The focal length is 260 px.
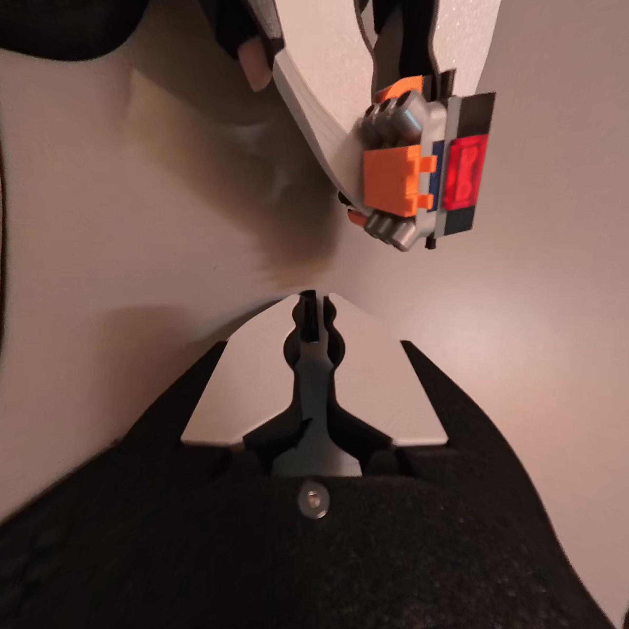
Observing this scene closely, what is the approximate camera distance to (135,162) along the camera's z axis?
0.545ft

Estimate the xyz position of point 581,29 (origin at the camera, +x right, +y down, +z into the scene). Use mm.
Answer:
(171, -183, 169)

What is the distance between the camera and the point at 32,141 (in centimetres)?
16.8

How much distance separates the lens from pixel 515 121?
0.542ft

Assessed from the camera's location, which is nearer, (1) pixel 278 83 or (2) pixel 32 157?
(1) pixel 278 83

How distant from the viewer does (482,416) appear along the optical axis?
0.069 metres

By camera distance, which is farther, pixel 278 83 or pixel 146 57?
pixel 146 57

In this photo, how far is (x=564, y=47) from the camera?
16.8cm

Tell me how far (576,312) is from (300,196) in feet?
0.586

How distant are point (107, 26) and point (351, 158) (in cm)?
20.2

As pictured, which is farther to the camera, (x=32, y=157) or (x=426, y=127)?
(x=32, y=157)

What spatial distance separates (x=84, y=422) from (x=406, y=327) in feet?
0.643

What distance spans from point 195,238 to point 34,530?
16.8 cm

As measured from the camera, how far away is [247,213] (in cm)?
16.3

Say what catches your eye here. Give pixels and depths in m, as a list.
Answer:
- orange hinged block (391,178): 0.072 m
- translucent red tile (464,170): 0.068 m

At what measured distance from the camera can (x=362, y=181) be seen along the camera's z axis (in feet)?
0.298

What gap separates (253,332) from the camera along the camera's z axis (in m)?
0.099

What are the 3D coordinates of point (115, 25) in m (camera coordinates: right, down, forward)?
(-0.124, -0.179, 0.164)
